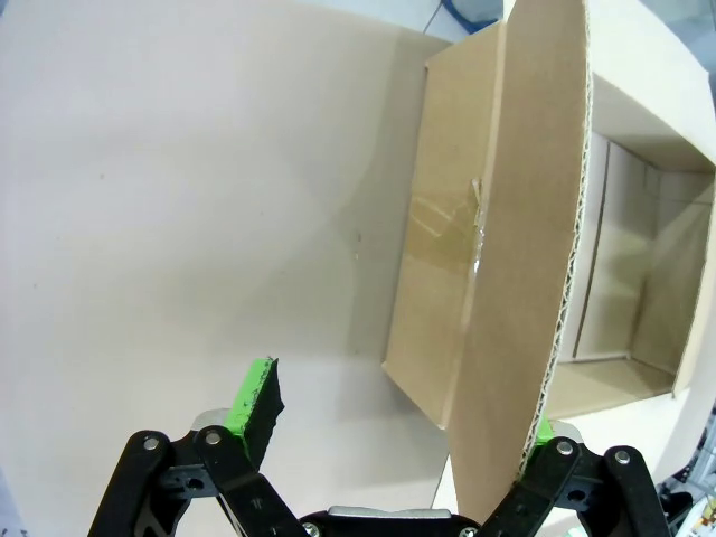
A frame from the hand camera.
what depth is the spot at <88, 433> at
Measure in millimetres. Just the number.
263

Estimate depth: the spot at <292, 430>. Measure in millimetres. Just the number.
316

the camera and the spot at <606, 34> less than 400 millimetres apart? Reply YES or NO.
YES

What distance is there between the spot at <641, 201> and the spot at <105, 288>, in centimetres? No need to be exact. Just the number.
54

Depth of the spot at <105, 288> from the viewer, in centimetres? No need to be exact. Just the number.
25

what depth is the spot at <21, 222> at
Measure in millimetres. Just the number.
222

